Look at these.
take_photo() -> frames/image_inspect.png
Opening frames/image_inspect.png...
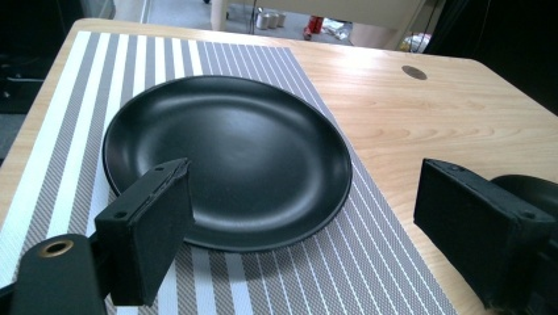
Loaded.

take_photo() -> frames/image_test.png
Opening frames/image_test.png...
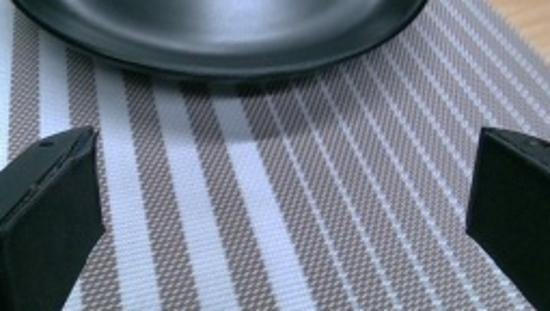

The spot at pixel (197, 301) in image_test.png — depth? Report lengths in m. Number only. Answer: 0.143
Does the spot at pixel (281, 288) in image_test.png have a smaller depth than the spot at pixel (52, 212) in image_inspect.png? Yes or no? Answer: Yes
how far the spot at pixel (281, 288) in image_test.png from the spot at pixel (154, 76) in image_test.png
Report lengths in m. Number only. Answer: 0.103
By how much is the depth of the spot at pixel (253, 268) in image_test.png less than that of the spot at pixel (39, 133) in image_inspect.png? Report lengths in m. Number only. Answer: 0.091
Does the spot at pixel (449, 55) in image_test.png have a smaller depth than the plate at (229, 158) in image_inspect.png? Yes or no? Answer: Yes
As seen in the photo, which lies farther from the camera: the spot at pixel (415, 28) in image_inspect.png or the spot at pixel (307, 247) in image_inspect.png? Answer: spot at pixel (415, 28) in image_inspect.png
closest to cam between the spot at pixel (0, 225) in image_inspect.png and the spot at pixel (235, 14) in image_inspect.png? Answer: spot at pixel (0, 225) in image_inspect.png
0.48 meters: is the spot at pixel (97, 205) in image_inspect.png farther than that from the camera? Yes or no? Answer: No
